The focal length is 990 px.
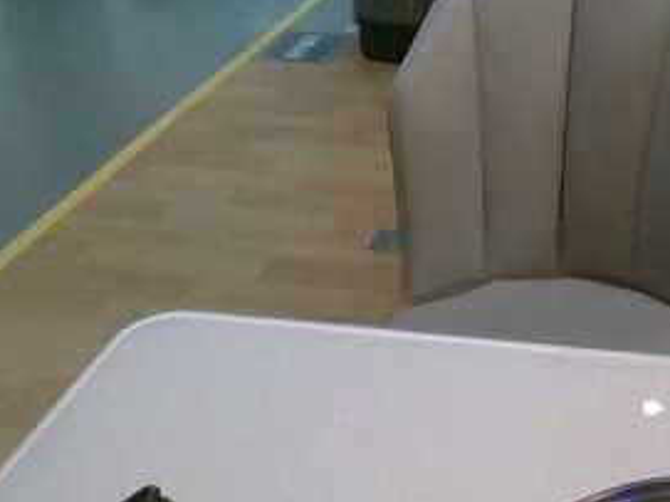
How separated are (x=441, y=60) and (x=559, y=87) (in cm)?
16.8

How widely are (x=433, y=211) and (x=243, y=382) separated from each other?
67.5 cm

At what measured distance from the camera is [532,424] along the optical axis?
70.0 centimetres

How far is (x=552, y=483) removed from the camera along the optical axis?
0.641 m

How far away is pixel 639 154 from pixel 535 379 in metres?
0.677

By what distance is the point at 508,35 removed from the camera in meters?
1.324

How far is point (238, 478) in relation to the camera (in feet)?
2.217

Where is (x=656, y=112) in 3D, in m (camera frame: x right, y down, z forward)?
(0.430, -0.187, 1.288)

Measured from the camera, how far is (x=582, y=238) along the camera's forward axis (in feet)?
4.680

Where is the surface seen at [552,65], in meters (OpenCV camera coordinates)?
(0.295, -0.251, 1.327)

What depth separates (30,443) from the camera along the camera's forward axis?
728mm

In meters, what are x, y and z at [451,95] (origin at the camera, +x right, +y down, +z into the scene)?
(0.160, -0.211, 1.350)

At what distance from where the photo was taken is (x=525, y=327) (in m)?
1.353

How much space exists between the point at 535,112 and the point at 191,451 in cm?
82.4

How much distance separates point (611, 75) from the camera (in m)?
1.303

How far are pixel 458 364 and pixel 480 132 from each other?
0.671 m

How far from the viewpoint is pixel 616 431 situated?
68.3cm
